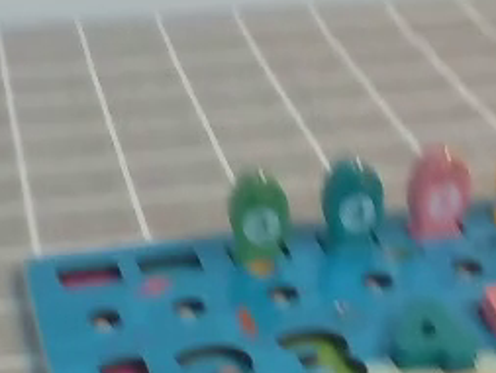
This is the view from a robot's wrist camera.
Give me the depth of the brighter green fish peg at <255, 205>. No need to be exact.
The brighter green fish peg at <255, 205> sits about 47 centimeters away.
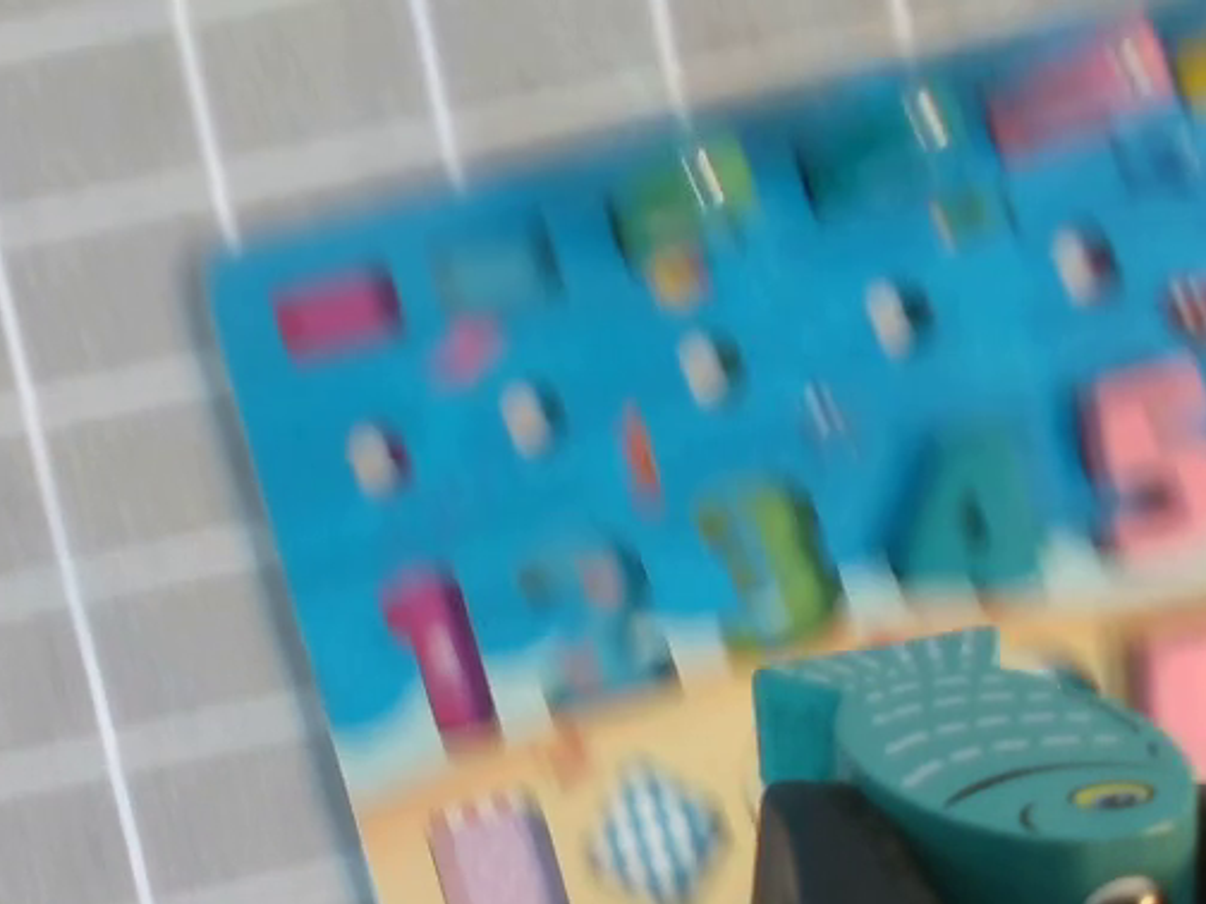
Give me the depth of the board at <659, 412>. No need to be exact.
The board at <659, 412> sits about 30 centimeters away.
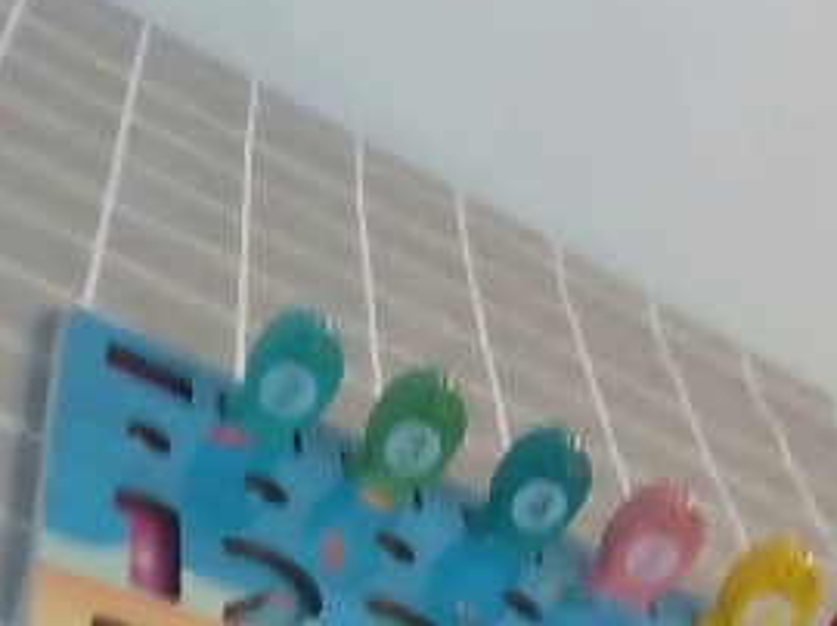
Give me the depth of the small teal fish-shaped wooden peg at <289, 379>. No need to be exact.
The small teal fish-shaped wooden peg at <289, 379> sits about 49 centimeters away.
